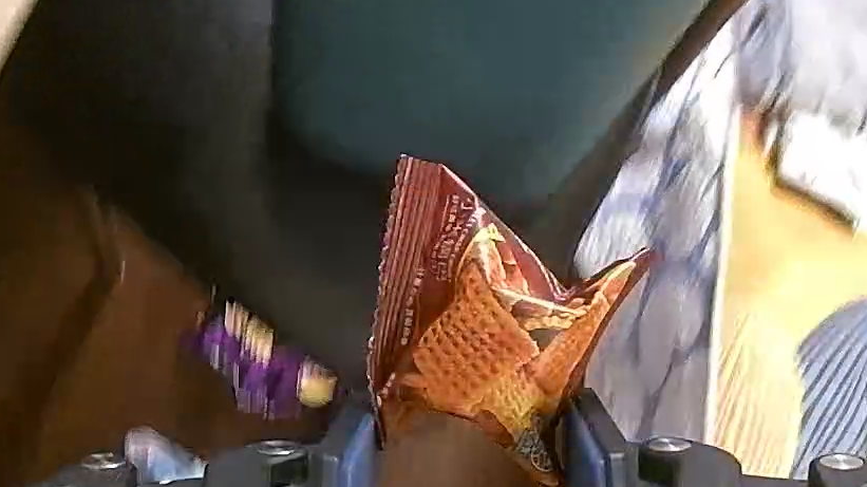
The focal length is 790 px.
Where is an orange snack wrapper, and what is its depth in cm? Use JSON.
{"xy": [477, 335], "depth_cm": 13.0}
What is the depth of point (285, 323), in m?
0.421
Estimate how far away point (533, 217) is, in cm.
49.4
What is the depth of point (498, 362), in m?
0.130
